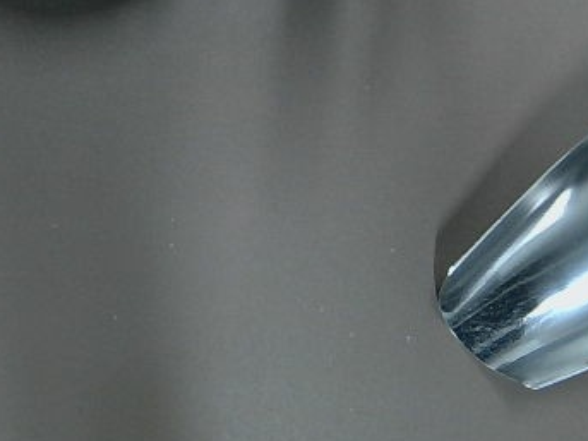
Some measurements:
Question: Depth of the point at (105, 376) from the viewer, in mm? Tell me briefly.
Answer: Roughly 378mm.

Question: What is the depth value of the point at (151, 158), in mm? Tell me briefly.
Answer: 372mm or so.

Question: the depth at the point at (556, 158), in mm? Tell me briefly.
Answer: Maybe 388mm.

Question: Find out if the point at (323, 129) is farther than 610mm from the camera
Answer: No.

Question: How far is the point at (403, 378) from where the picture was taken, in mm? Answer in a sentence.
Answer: The depth is 390mm.

